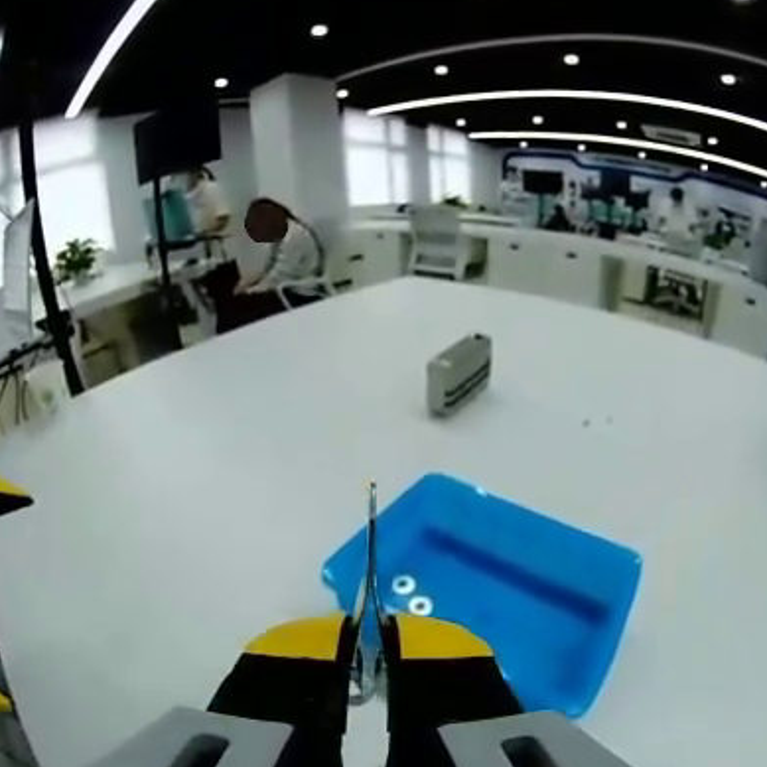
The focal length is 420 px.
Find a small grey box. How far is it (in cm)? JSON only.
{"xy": [460, 371], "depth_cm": 46.8}
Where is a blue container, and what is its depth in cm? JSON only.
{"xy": [539, 586], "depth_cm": 25.9}
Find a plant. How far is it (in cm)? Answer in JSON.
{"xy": [73, 263], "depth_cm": 233.3}
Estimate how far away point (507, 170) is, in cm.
539.7
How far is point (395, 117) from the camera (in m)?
5.061
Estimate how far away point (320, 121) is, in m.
3.547
